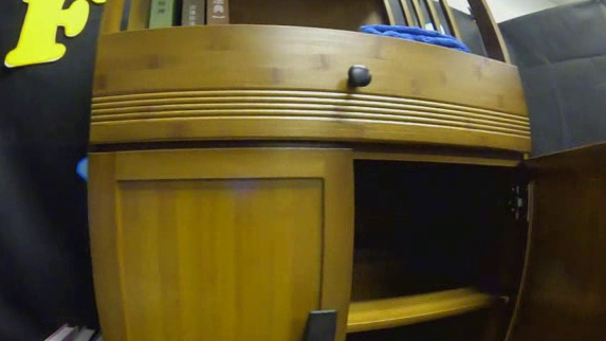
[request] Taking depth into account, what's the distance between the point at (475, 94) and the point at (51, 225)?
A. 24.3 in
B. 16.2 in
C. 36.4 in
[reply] C
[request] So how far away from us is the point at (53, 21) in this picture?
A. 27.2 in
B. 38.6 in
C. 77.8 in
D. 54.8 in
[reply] A
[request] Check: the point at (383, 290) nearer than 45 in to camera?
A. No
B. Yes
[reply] B
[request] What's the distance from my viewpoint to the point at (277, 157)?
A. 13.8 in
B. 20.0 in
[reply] A
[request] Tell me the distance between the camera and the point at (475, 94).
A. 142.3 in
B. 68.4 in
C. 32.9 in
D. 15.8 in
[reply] D
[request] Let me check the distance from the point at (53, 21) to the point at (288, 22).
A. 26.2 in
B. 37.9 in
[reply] A
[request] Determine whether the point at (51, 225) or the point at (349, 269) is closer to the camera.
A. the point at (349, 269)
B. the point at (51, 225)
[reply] A
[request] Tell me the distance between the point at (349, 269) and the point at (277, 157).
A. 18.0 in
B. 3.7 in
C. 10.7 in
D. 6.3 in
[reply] D
